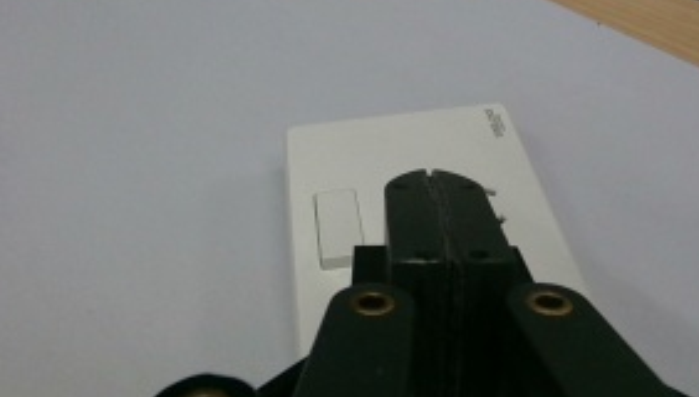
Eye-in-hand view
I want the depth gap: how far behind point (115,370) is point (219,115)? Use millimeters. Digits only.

70

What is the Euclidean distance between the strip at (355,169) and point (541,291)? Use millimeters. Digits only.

118

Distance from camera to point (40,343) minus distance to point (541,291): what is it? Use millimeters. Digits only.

108

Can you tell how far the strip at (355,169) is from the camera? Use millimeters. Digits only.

186

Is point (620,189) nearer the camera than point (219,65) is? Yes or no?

yes

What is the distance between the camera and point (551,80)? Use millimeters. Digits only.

246

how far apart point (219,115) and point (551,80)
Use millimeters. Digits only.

154

